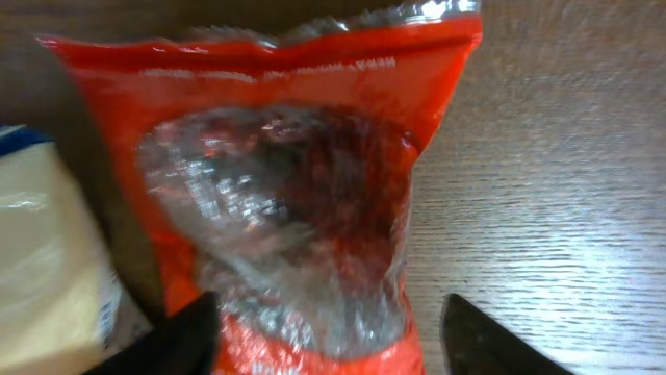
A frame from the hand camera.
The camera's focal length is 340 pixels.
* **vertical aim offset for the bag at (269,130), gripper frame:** Up: 4.7cm.
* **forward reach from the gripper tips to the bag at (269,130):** 1.6cm.
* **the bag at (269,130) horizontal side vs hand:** Left.
